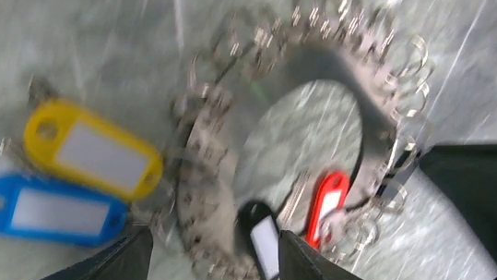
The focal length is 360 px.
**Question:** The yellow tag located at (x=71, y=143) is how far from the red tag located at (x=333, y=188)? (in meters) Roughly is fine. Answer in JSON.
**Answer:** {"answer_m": 0.14}

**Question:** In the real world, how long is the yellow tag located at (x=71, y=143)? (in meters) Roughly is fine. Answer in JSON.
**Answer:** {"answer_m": 0.05}

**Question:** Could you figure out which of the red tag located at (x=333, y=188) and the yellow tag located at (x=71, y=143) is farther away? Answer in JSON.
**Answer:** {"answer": "red tag"}

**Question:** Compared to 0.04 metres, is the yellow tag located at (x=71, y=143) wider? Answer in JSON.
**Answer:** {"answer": false}

